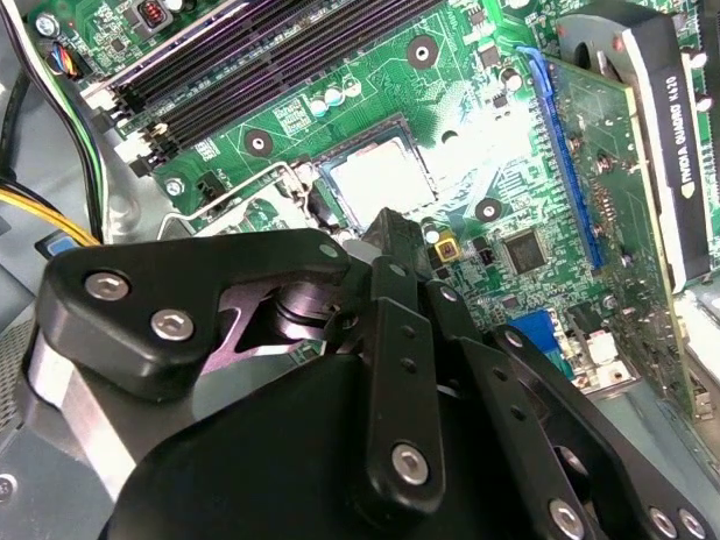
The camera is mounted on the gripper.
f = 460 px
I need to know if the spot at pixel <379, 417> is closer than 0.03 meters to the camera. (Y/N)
N.
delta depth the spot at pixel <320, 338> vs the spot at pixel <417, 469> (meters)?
0.051
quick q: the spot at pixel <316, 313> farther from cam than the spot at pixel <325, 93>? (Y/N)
N.
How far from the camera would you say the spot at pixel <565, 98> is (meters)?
0.159
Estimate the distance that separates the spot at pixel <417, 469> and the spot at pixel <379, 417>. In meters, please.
0.009
